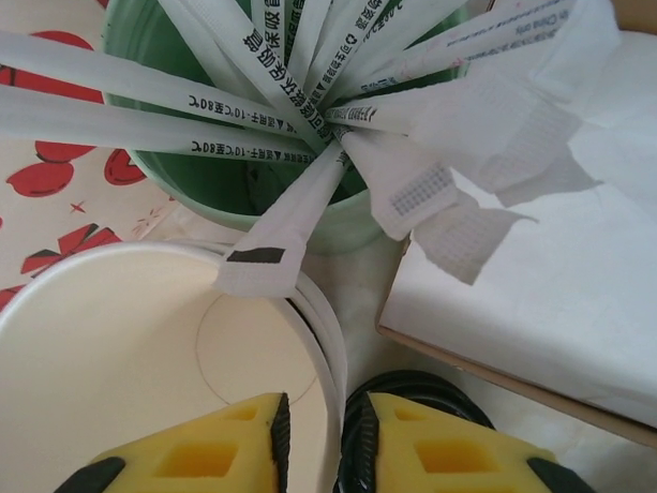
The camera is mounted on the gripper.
Question: need distance pixel (640, 377) to pixel (135, 220)
(Unit: m) A rough figure will do.
Answer: 0.30 m

Question: Compute the depth of the top cup near (121, 356) in camera coordinates. (Unit: m) A rough figure will do.
Answer: 0.15 m

Question: If you measured from the camera, would pixel (13, 266) or pixel (135, 220) be closer?
Answer: Pixel (13, 266)

Question: When you look at this photo, can you tell me which of the two, pixel (544, 33) or pixel (204, 223), is positioned farther away from the camera that took it?
Answer: Pixel (204, 223)

Question: What's the depth of pixel (640, 377) in this frame, in m? A rough figure will do.
Answer: 0.22 m

Question: Guess how far pixel (19, 74) is from the lens. (Unit: m) A rough figure will do.
Answer: 0.13 m

